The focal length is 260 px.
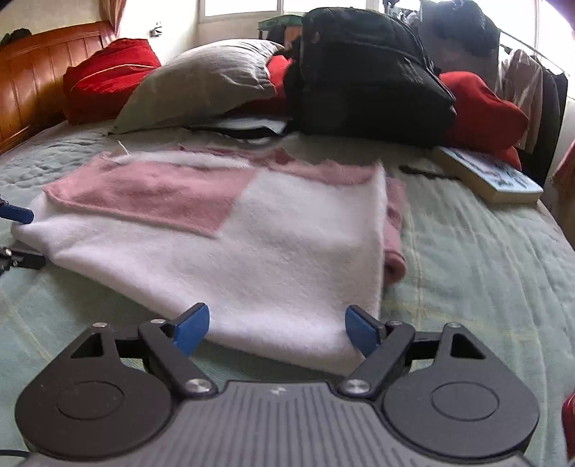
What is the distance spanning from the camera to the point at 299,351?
141 millimetres

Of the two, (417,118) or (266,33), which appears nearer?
(417,118)

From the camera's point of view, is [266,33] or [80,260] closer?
[80,260]

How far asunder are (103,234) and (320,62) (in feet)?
1.411

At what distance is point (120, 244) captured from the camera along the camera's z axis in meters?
0.207

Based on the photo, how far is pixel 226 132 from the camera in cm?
47.8

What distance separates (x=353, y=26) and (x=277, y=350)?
1.979 ft

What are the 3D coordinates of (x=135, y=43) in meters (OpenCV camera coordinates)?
(-0.682, -0.971, 0.863)

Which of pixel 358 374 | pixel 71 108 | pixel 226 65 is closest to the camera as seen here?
pixel 358 374

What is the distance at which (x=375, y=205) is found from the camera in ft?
0.757

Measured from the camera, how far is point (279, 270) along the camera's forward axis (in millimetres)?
194

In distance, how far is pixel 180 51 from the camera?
5.874ft

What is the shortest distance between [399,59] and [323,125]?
21.0 cm

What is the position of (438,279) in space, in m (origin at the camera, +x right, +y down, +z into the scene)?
(0.143, 0.029, 0.208)

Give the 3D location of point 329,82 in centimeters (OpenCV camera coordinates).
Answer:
(8.5, -27.4, 38.3)

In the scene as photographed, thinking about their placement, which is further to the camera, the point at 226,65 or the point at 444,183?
the point at 226,65

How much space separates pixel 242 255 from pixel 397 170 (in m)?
0.311

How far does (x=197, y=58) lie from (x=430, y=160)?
632 millimetres

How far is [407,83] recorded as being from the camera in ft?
1.161

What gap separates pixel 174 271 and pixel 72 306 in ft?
0.332

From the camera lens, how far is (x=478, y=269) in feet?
0.724

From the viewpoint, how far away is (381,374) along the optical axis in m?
0.062

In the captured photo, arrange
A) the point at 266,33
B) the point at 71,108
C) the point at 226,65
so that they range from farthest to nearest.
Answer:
the point at 266,33 → the point at 71,108 → the point at 226,65
